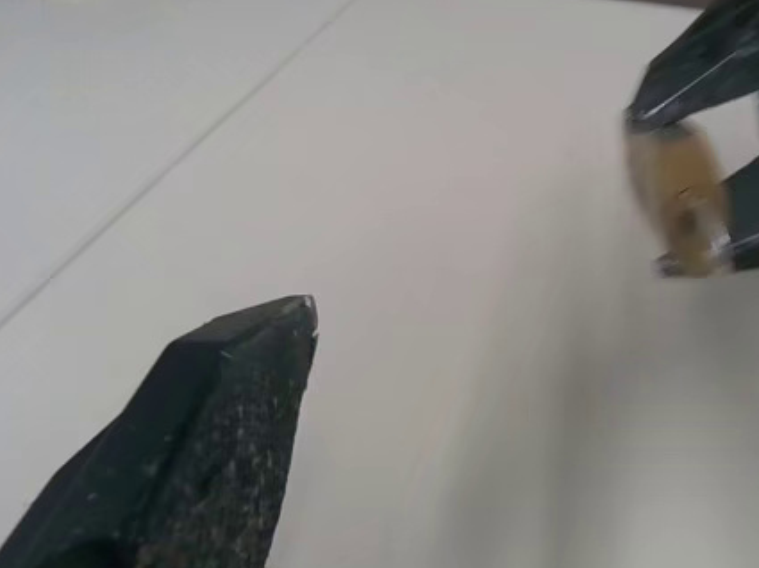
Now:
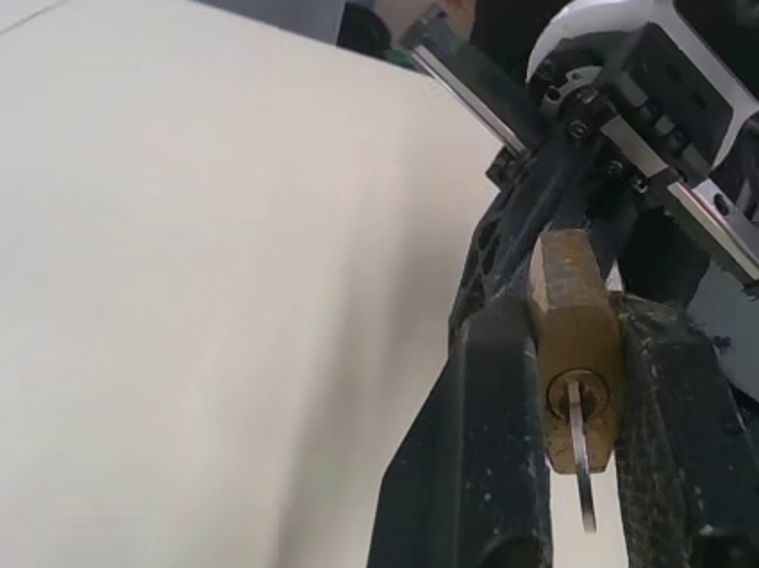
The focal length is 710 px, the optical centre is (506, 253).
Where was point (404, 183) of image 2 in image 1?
hidden
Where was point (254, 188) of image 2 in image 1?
[539, 139]
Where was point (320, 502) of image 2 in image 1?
[654, 426]
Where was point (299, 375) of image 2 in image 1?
[613, 308]
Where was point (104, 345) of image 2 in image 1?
[438, 290]
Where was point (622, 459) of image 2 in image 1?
on the gripper
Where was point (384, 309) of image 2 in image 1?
hidden
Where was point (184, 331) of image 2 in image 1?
[503, 273]
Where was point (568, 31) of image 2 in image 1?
moved
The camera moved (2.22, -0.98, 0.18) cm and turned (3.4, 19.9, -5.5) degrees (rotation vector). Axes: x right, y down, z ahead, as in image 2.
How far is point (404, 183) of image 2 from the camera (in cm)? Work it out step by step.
Match in image 1: hidden, so can't triangulate
Depth by eye ≈ 41.7 cm
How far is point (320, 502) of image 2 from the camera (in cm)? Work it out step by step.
Match in image 1: (654, 426)
Lens distortion: small
With the camera's turn undone = (654, 426) rotated by (-3.4, -19.9, 5.5) degrees = (386, 472)
Parallax in x = 386 - 320 = 66 px
Pixels from centre = 386 - 506 = -120 px
Depth = (focal length · move right - pixels from centre · move ahead) / parallax = (710 · 2.22 - (-120) · 0.18) / 66 = (1576.2 - (-21.6)) / 66 = 1597.8 / 66 = 24.2 cm
